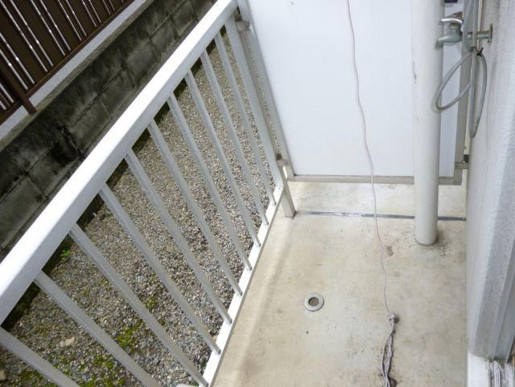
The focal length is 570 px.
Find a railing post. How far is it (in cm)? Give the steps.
Pixel: (262, 108)
Edges: (238, 0), (294, 213)
Span in pixels = sqrt((294 - 238)^2 + (213 - 0)^2) = 220 px
Real span: about 89.5 cm
Depth = focal length * real span / span in pixels = 570 * 89.5 / 220 = 231.9 cm
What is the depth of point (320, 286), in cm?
237.4
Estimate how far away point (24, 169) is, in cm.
318.7
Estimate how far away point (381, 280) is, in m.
2.311
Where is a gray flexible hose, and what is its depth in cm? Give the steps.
Pixel: (465, 89)
Edges: (468, 135), (473, 47)
Span in pixels = sqrt((473 - 468)^2 + (135 - 47)^2) = 88 px
Real span: about 25.9 cm
Depth = focal length * real span / span in pixels = 570 * 25.9 / 88 = 167.8 cm
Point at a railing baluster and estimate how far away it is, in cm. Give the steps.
Pixel: (191, 202)
Edges: (151, 122), (240, 293)
Span in pixels = sqrt((240 - 151)^2 + (293 - 122)^2) = 193 px
Real span: about 59.5 cm
Depth = focal length * real span / span in pixels = 570 * 59.5 / 193 = 175.7 cm
